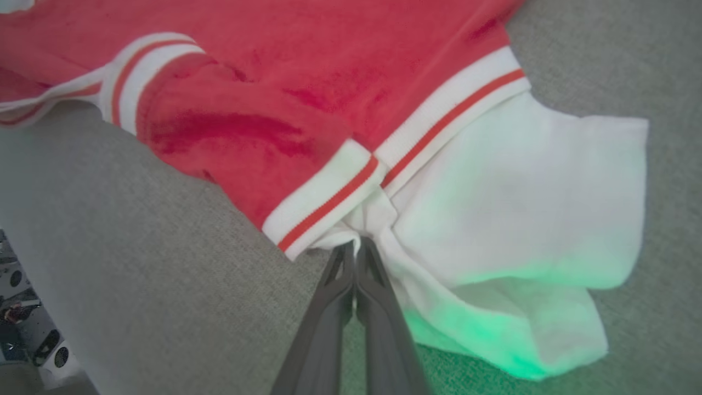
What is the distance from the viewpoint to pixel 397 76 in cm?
12.2

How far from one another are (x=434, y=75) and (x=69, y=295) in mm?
206

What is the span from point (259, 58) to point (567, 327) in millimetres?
171

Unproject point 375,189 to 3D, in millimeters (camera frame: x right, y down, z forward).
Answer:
(11, -3, 111)

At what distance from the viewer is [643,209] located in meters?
0.095

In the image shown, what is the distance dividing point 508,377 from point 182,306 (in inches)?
5.31

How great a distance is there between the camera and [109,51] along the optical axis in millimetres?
152

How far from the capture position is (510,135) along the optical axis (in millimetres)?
109

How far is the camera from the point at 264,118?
115mm

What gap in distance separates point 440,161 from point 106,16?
0.222 m

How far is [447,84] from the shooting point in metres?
0.113

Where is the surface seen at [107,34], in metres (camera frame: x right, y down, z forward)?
(-0.147, -0.098, 0.158)

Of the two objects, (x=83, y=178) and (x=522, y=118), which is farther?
(x=83, y=178)

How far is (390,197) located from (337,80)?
0.058 meters

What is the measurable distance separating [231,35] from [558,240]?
0.176m

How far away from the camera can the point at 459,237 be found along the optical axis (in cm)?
10.4

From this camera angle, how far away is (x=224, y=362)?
111 millimetres

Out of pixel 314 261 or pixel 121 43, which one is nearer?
pixel 314 261

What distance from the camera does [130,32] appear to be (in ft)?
0.516

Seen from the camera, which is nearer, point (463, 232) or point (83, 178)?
point (463, 232)

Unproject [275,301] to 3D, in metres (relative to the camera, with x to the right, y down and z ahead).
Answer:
(-0.031, 0.043, 0.112)
